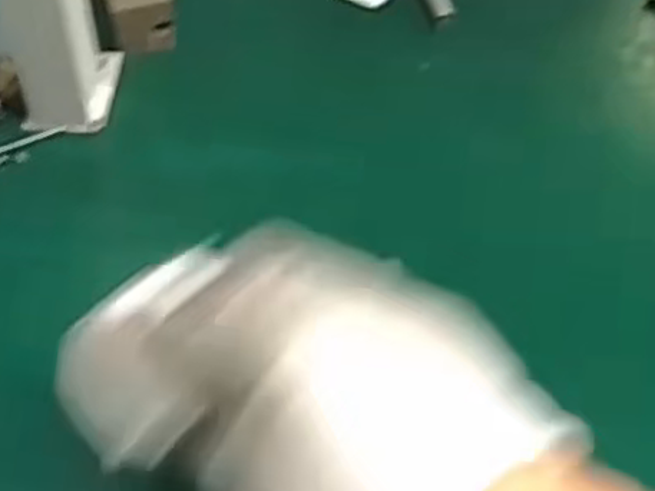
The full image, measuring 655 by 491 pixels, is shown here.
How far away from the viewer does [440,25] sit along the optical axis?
0.537 m

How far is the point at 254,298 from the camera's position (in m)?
0.265

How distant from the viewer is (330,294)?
0.268 metres

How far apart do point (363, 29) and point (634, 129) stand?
0.147 meters

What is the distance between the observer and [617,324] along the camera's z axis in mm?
442

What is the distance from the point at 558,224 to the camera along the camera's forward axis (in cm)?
46.6

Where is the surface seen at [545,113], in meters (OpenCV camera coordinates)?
(0.101, -0.062, 0.492)

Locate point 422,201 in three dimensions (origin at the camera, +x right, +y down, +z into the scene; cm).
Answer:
(4.3, -2.1, 48.1)

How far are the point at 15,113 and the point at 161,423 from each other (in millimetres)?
257

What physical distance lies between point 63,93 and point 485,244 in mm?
210

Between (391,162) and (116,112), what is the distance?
0.456 feet

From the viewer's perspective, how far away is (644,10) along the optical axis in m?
0.538

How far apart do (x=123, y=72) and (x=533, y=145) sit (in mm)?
207

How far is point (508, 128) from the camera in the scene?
1.612 ft

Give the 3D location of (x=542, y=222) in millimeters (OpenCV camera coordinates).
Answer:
(95, -10, 468)

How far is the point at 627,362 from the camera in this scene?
0.437 metres

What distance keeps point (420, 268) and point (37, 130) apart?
0.199 metres

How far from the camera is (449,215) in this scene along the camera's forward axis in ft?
1.562
